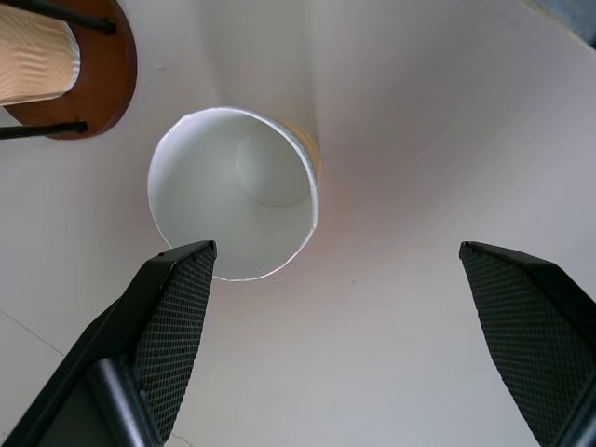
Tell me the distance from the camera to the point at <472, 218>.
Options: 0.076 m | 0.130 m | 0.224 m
0.224 m
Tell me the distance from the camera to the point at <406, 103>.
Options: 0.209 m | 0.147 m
0.209 m
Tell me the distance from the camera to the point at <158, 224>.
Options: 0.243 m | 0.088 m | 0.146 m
0.146 m
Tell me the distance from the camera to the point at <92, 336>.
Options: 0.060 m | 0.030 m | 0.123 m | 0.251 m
0.060 m
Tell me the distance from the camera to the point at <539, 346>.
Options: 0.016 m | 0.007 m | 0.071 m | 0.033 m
0.071 m
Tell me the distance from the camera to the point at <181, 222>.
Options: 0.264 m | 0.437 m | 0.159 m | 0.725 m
0.159 m
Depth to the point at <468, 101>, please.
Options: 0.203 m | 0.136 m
0.203 m
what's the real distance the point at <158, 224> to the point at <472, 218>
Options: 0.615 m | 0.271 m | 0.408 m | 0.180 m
0.180 m
